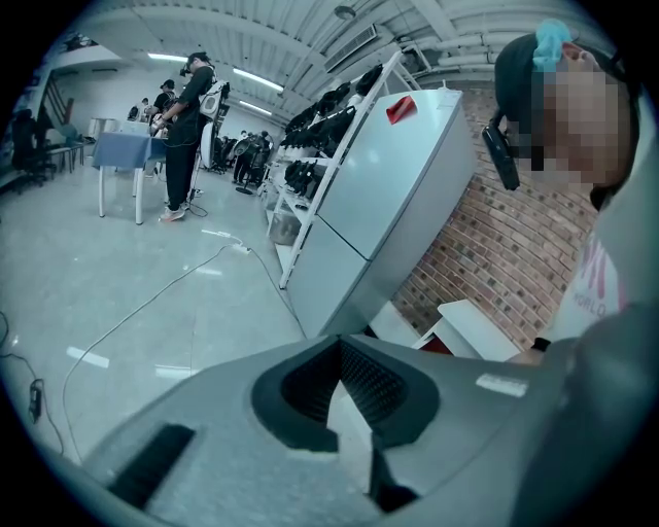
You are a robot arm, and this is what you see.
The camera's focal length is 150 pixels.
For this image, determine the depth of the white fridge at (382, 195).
roughly 24.0 in
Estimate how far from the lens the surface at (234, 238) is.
roughly 58.6 in
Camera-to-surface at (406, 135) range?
roughly 20.9 in
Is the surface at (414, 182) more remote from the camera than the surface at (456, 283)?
no
